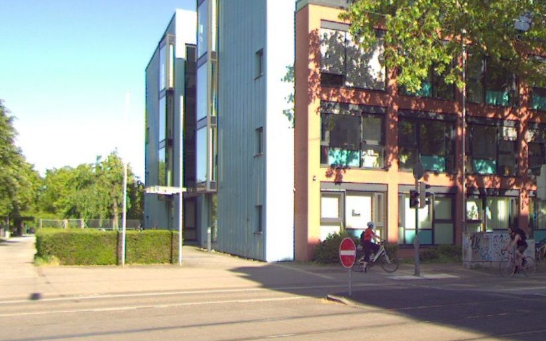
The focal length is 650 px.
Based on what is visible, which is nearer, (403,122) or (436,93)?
(436,93)

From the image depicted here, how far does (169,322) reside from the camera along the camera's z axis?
964 cm

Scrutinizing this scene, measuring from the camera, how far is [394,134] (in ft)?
92.7

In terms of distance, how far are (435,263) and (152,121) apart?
2869 cm

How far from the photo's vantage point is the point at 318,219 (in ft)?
89.0

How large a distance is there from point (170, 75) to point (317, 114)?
18280 mm

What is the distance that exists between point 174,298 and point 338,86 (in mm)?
15675

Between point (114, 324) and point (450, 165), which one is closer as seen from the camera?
point (114, 324)

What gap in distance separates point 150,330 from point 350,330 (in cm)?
269

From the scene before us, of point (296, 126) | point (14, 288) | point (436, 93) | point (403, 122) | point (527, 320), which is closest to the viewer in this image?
point (527, 320)

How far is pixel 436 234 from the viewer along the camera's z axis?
1144 inches

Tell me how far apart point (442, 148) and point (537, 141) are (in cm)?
589

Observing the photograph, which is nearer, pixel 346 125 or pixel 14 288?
pixel 14 288

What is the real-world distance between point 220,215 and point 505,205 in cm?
1402

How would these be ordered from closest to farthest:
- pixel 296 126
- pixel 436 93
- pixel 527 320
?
pixel 527 320 → pixel 296 126 → pixel 436 93

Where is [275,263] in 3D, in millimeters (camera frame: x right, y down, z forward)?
(145, 3270, 23743)

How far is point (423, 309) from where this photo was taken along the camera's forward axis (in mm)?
10650

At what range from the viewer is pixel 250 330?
8692mm

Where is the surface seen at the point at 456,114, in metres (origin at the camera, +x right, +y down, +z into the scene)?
(8.47, -2.47, 29.53)

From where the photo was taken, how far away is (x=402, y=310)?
10482mm

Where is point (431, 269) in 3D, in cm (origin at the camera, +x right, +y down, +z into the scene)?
(563, 335, 2256)

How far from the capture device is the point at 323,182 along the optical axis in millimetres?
26838

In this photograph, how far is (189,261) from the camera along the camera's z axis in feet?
79.5
